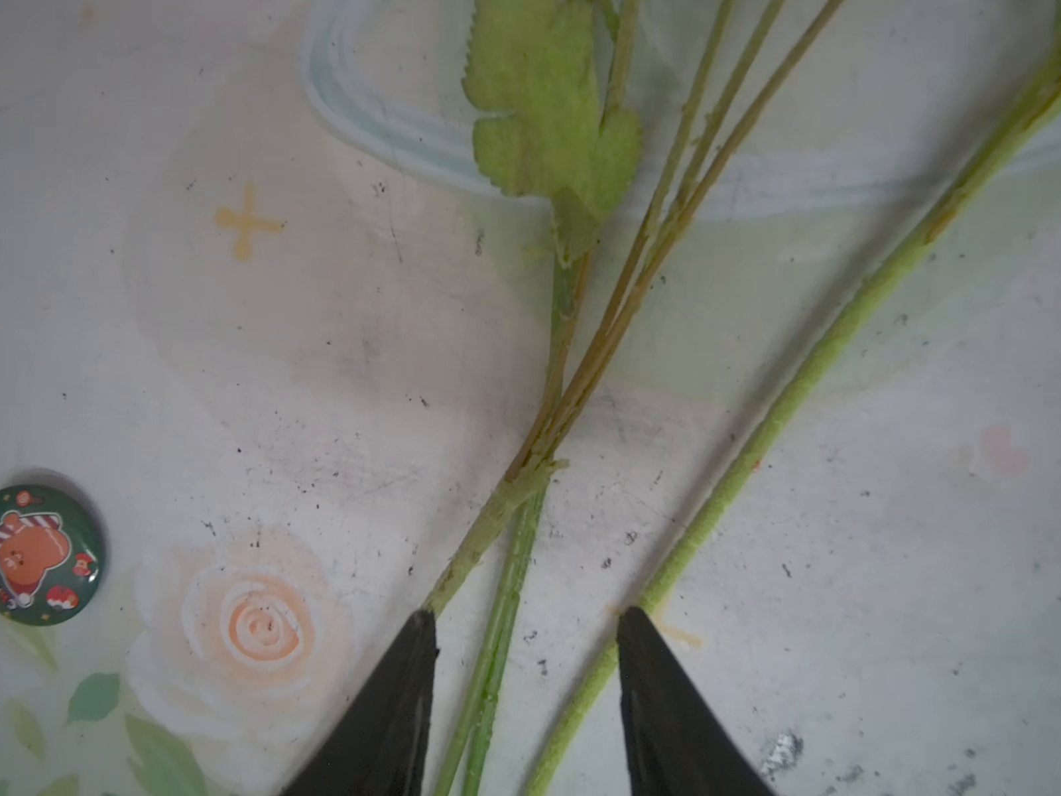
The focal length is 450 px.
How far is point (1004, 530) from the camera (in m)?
0.139
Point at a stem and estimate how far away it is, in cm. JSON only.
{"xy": [1050, 89], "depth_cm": 12.7}
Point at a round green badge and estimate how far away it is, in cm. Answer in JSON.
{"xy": [34, 540], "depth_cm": 15.8}
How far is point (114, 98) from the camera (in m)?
0.151
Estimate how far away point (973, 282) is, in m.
0.134
